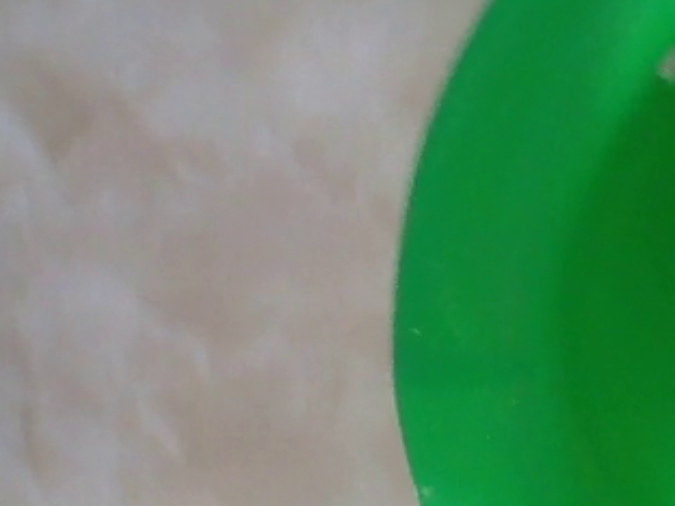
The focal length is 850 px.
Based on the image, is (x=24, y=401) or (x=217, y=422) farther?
(x=24, y=401)

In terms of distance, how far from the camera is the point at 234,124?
0.218m

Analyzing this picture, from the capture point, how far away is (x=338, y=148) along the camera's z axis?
0.207m

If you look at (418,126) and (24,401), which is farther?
(24,401)

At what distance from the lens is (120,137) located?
9.14 inches

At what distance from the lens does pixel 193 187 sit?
223 millimetres

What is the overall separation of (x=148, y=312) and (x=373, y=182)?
2.91 inches

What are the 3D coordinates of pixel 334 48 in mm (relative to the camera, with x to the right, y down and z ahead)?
(-1, -49, 206)

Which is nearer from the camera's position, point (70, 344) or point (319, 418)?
point (319, 418)

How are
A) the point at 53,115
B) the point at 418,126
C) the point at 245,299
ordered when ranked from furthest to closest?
the point at 53,115 → the point at 245,299 → the point at 418,126

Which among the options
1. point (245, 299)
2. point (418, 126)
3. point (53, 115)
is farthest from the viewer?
point (53, 115)

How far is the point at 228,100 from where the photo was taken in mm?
218

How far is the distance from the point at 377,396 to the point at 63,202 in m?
0.106

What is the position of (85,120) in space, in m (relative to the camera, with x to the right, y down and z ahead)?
(-0.070, -0.037, 0.237)

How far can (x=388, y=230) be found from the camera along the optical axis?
0.203 m

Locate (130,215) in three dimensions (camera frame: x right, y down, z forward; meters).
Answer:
(-0.056, -0.010, 0.232)

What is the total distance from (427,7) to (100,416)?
0.464ft

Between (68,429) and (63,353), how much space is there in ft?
0.073

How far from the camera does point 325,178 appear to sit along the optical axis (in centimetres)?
20.8

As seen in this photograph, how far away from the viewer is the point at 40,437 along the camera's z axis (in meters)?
0.249

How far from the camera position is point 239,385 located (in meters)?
0.221
